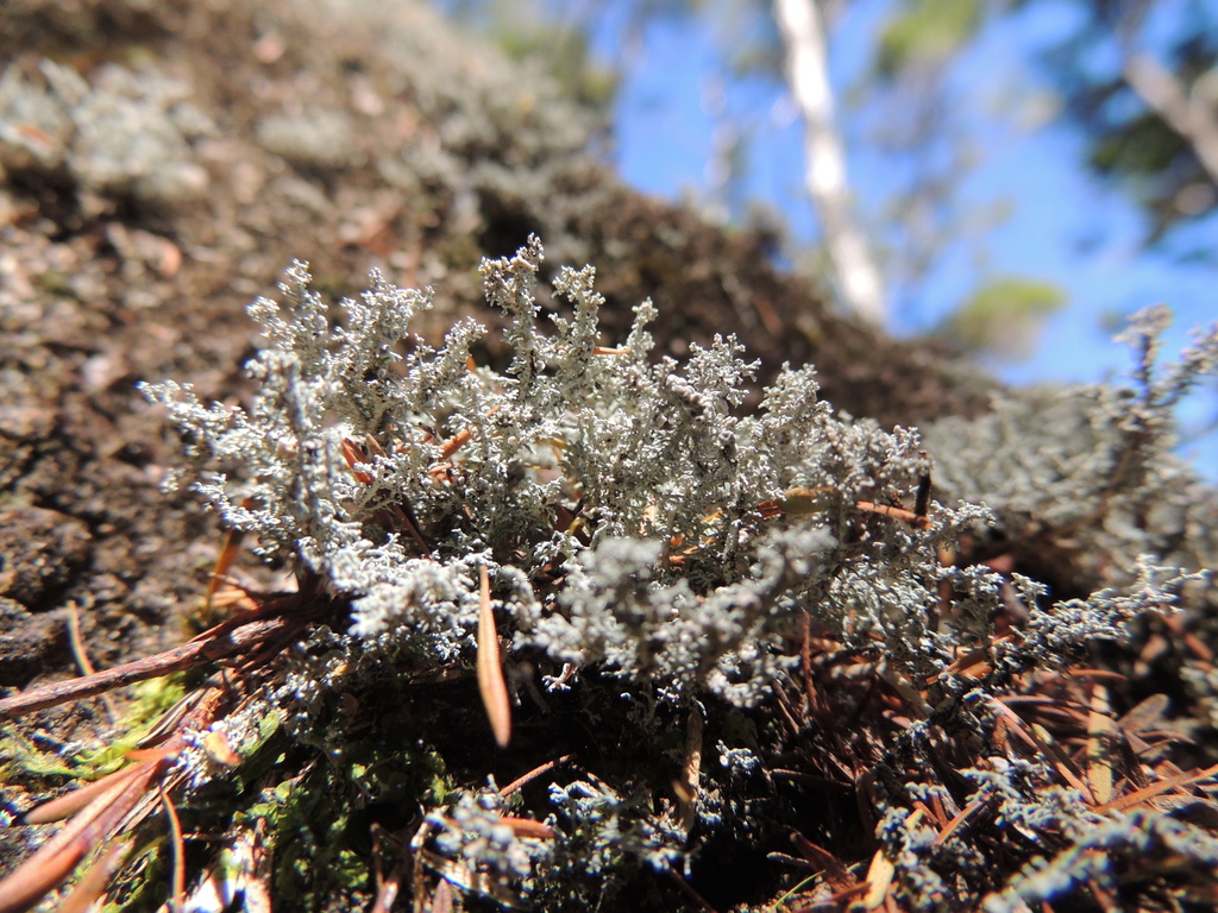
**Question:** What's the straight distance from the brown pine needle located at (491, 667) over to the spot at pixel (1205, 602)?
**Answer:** Somewhere around 6.7 cm.

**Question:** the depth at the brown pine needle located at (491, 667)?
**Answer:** About 5.4 cm from the camera.

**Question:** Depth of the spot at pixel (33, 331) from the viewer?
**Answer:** 7.6 cm from the camera.

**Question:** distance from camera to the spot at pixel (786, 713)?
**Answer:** That's 6.1 cm.

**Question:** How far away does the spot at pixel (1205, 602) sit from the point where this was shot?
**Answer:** Depth: 7.0 cm.

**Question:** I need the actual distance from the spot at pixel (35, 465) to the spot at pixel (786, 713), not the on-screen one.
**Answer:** ~7.1 cm

